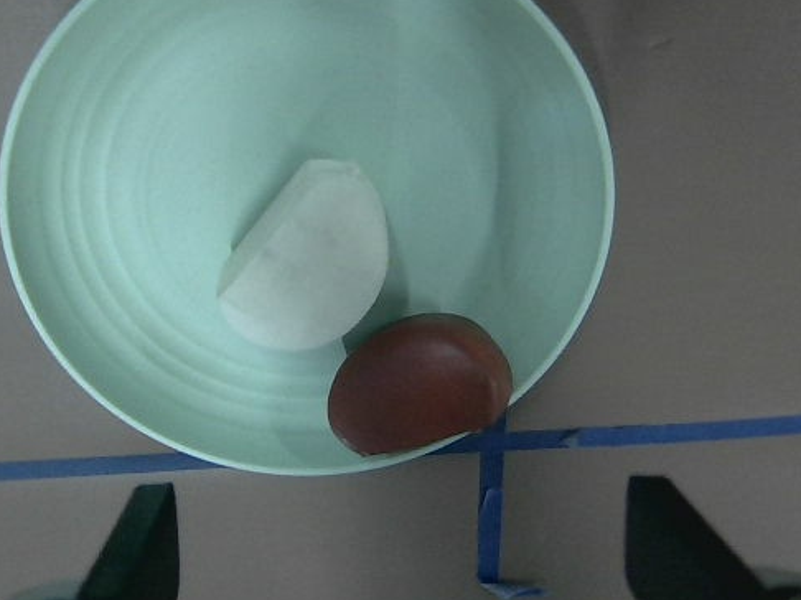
Question: Relative to my gripper, is the pale green plate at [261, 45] on the left or the right?
(A) right
(B) left
Answer: (B)

Question: Determine the vertical component, in the gripper camera image, of the pale green plate's offset from the gripper's pointing line.
(A) down 4.2 in
(B) up 4.2 in
Answer: (B)

Question: Along the tool's pointing axis, how far past the tip is the pale green plate?
(A) 1.7 in
(B) 2.6 in
(C) 3.9 in
(D) 1.1 in
Answer: (C)

